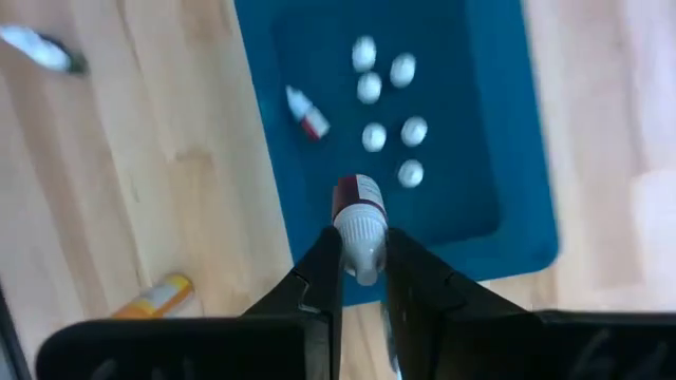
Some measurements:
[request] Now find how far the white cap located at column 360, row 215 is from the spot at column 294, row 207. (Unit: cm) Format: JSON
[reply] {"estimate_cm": 20.6}
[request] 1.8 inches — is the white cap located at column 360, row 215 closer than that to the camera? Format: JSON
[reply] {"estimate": false}
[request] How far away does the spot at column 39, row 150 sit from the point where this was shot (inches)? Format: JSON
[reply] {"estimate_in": 12.3}
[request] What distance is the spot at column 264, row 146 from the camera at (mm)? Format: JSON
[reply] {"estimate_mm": 302}
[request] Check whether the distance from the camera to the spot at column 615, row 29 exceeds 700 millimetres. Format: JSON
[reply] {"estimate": false}
